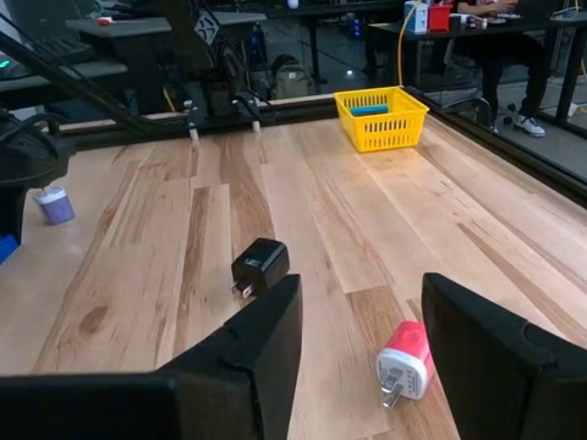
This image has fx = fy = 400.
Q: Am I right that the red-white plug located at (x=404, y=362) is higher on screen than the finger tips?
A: No
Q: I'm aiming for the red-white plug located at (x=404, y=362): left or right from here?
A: Right
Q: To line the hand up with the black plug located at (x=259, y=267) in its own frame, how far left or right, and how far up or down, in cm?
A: Left by 6.6 cm; down by 8.6 cm
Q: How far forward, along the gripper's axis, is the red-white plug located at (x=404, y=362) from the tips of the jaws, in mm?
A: 83 mm
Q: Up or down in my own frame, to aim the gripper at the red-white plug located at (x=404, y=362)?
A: Down
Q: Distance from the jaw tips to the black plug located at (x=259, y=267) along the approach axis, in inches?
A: 7.1 in
